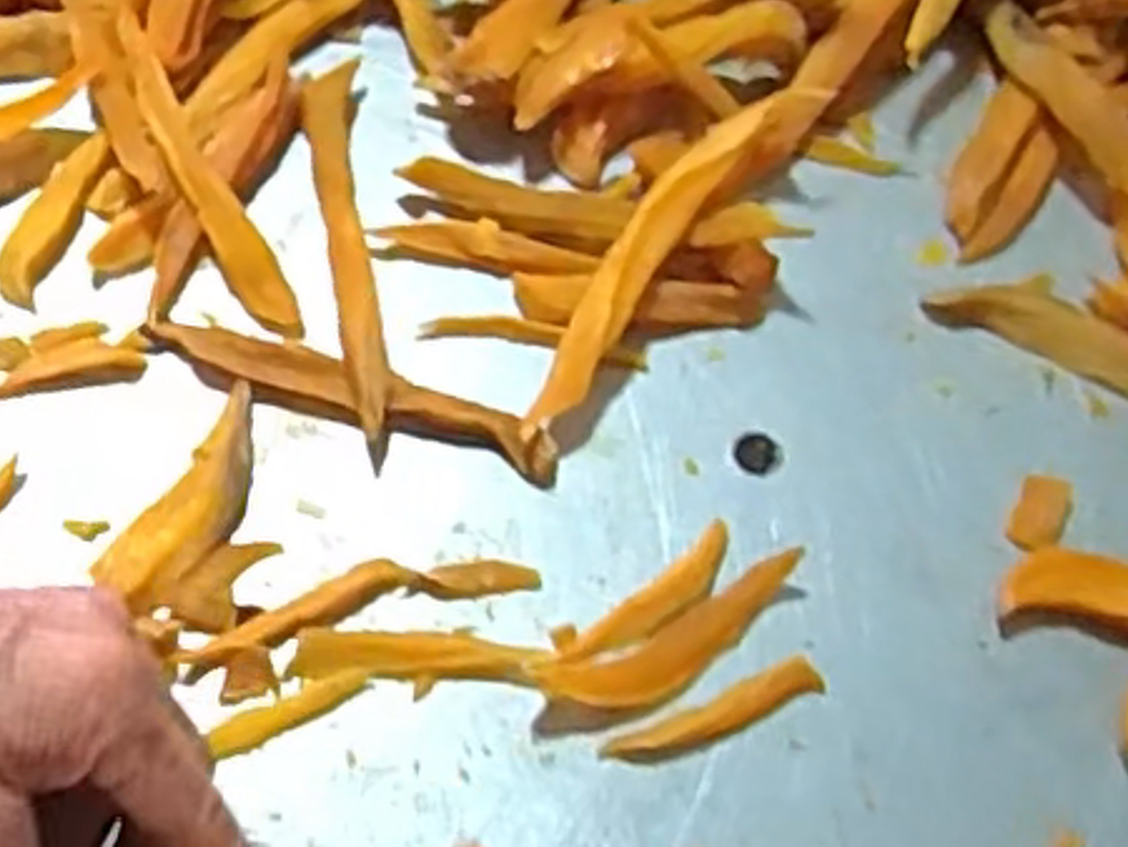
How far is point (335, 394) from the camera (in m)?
0.449
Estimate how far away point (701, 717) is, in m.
0.415
